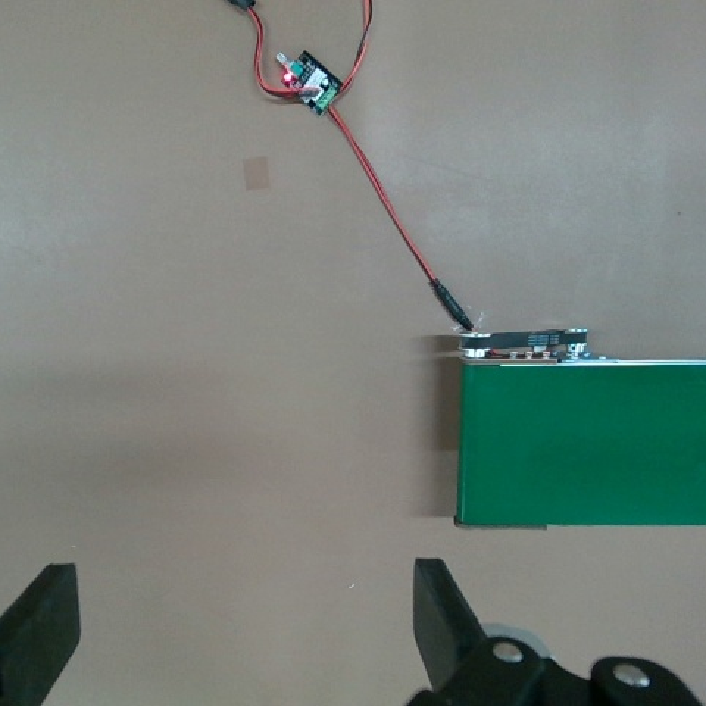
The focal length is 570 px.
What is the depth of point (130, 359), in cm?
58.2
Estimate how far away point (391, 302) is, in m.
0.561
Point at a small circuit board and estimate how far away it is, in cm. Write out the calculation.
Location: (305, 74)
Opposite edges: (279, 54), (332, 101)
Size in pixels = √((332 − 279)² + (101 − 54)²) = 71 px
Actual size ≈ 6.5 cm
Depth = focal length × actual size ÷ size in pixels = 570 × 6.5 ÷ 71 = 52.2 cm
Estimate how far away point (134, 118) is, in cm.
54.5
